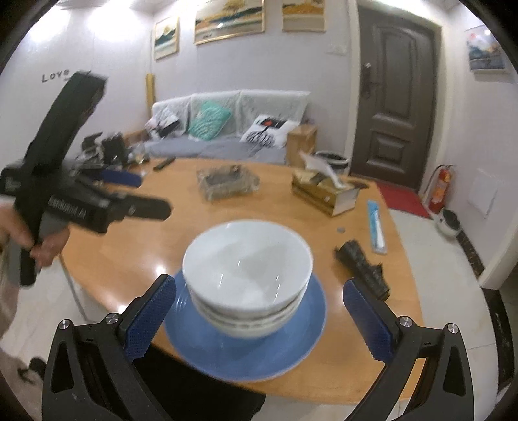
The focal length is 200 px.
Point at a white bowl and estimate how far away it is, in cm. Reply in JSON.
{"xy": [247, 268], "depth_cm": 23.3}
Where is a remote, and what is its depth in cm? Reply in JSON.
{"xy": [168, 161], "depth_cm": 84.2}
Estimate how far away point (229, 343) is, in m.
0.219
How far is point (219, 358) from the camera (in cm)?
19.6
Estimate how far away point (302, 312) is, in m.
0.248
